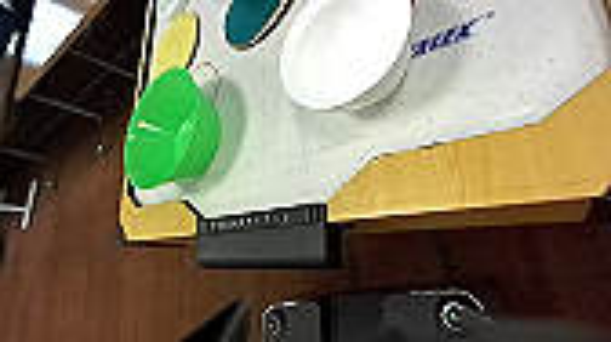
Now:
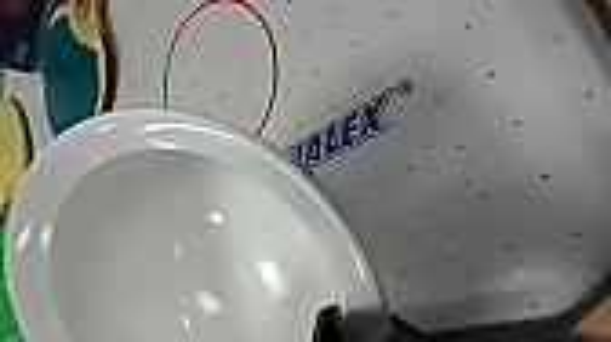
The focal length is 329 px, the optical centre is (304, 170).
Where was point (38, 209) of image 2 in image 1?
out of view
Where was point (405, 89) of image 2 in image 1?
[488, 15]
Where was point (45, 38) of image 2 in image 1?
out of view
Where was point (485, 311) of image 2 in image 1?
[498, 130]
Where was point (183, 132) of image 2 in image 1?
out of view
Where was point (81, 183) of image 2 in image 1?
out of view
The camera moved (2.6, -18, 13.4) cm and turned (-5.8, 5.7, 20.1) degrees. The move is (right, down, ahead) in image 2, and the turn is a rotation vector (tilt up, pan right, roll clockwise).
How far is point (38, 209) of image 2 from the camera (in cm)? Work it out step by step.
In image 1: out of view, so can't triangulate
Depth by eye: about 12.7 cm
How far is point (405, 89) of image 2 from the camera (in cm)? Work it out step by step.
In image 1: (488, 15)
Lens distortion: small
Without the rotation = (488, 15) rotated by (5.8, -5.7, -20.1) degrees = (388, -70)
Shift in y = -70 - 89 = -159 px
Pixels from centre = -70 - 170 = -240 px
Depth = (focal length * move down - pixels from centre * move ahead) / shift = (329 * (-18) - (-240) * 13.4) / (-159) = (-5922 - (-3216)) / (-159) = -2706 / (-159) = 17.0 cm
